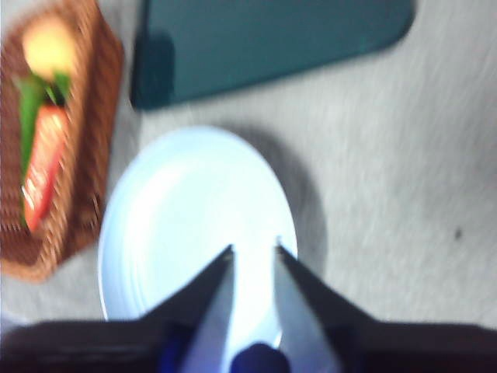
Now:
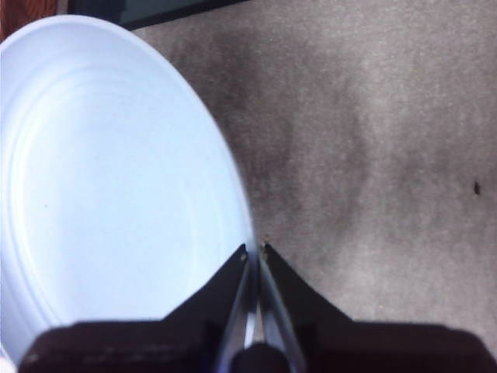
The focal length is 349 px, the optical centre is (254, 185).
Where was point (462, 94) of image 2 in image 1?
[444, 156]
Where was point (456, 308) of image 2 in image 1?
hidden
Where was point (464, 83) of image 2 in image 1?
[445, 147]
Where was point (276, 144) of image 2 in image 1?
[296, 194]
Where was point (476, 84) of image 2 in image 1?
[455, 148]
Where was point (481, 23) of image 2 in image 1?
[458, 100]
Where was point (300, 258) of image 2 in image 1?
hidden
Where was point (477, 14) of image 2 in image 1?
[454, 92]
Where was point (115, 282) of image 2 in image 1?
hidden
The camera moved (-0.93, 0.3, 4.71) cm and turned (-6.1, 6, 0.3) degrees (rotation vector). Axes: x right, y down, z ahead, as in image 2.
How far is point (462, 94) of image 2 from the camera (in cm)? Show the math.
Match in image 1: (444, 156)
Lens distortion: small
Corrected for the turn = (444, 156) rotated by (6.1, -6, -0.3) degrees = (401, 120)
Parallax in x = 401 - 462 = -61 px
Pixels from centre = 401 - 254 = 147 px
Depth = (focal length * move right - pixels from centre * move ahead) / parallax = (349 * (-0.93) - 147 * 4.71) / (-61) = (-324.57 - 692.37) / (-61) = -1016.94 / (-61) = 16.7 cm
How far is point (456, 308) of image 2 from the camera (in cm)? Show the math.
Match in image 1: hidden, so can't triangulate
Depth ≈ 16.2 cm
